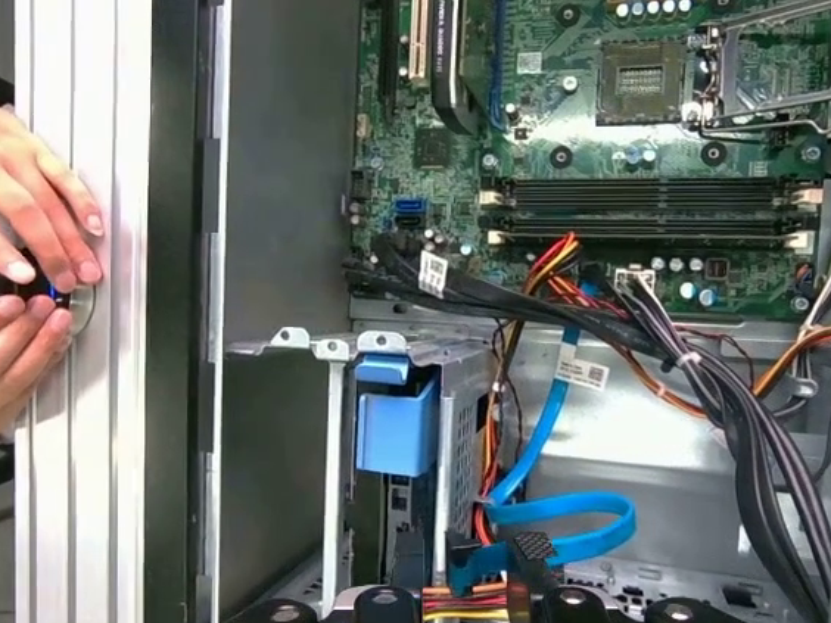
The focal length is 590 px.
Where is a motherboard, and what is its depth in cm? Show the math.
Position in the image: (538, 106)
Edge pixels: (356, 128), (828, 148)
Span in the image = √((828 - 356)² + (148 - 128)²) = 472 px
True span ≈ 24.3 cm
Distance from the camera = focal length × true span / span in the image = 590 × 24.3 / 472 = 30.4 cm
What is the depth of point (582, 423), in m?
0.330
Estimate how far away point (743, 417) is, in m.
0.224
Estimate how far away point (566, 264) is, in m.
0.254
